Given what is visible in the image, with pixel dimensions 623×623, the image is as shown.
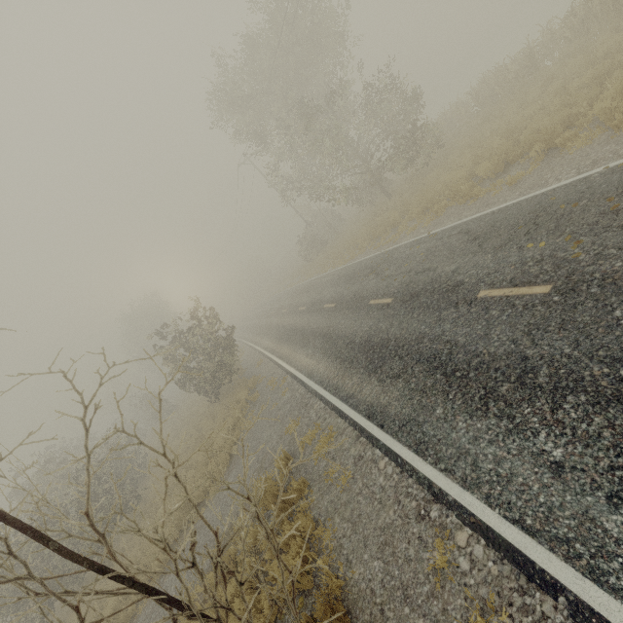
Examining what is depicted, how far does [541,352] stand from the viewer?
15.0 feet

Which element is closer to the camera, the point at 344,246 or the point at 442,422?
the point at 442,422

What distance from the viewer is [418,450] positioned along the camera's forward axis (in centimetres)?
522

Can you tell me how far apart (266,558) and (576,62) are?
18.3m

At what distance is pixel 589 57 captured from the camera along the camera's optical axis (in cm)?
1210

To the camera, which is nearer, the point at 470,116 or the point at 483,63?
the point at 470,116

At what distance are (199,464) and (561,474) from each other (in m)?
13.4

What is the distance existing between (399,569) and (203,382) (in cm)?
1696

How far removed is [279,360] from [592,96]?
14.9m

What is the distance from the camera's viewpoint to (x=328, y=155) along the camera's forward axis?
61.2 feet

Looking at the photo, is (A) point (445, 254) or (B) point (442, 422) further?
(A) point (445, 254)

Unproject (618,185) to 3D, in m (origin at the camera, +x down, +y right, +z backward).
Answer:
(-2.35, 5.73, -5.82)

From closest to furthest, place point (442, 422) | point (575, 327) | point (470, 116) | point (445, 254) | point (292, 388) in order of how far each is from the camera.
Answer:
1. point (575, 327)
2. point (442, 422)
3. point (445, 254)
4. point (292, 388)
5. point (470, 116)

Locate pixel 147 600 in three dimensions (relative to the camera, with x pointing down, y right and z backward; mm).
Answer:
(9099, -5171, -9820)

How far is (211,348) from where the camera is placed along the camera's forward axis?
18.6 m

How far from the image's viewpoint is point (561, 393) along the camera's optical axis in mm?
3979

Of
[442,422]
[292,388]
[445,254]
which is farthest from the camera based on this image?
[292,388]

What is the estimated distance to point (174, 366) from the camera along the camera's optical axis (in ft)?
59.2

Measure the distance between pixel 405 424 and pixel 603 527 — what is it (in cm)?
308

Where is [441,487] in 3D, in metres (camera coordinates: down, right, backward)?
(2.52, 1.87, -4.47)

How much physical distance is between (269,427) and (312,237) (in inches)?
992
